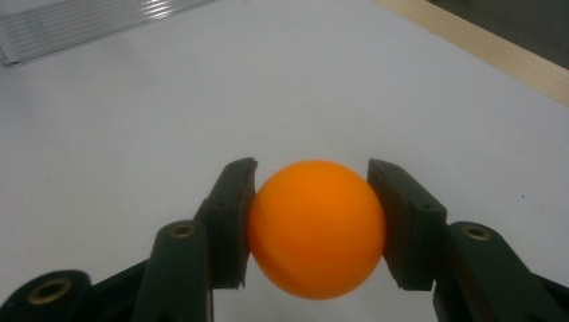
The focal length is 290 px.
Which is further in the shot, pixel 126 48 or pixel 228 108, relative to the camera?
pixel 126 48

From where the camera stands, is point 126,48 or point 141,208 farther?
point 126,48

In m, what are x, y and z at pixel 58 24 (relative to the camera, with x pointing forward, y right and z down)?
(0.296, -0.231, -0.139)

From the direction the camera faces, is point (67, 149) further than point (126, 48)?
No

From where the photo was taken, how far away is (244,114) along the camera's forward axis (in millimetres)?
233

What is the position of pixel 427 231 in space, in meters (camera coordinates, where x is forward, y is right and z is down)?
(0.069, 0.034, 0.017)

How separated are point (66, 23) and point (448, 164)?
1.252 feet

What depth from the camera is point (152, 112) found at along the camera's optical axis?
23.2 cm

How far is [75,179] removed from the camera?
19.5 cm

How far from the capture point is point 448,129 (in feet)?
0.750

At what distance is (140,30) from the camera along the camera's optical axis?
29.6 centimetres

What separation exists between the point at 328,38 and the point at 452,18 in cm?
19.3

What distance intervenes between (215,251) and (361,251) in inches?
1.43

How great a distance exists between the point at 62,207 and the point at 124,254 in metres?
0.056

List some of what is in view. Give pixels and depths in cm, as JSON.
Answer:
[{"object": "small smooth orange ball", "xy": [316, 228], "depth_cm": 7.2}]

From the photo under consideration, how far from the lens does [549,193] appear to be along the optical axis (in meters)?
0.197

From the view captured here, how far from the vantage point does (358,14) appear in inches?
12.80

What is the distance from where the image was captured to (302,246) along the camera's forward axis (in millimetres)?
72
